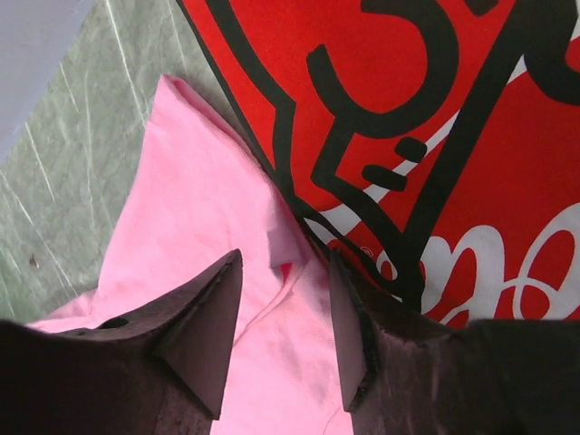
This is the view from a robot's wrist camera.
**Which object lies further away from the lens, pixel (159, 286) or pixel (265, 45)? Answer in a sentence.**
Pixel (159, 286) is further.

**What distance is pixel (435, 225) from the camera at (mm)? Tell me briefly.**
Around 105 mm.

**What is the depth value of pixel (362, 391) (mm)? Answer in a sentence.**
It's 73 mm away.

**From where this photo was taken, how far away is pixel (59, 172) (mm)? Answer in a sentence.**
I'd estimate 271 mm.

**Between pixel (159, 286) and pixel (113, 335), what's the distance (mm)? Tell me briefly.**
Approximately 170 mm.

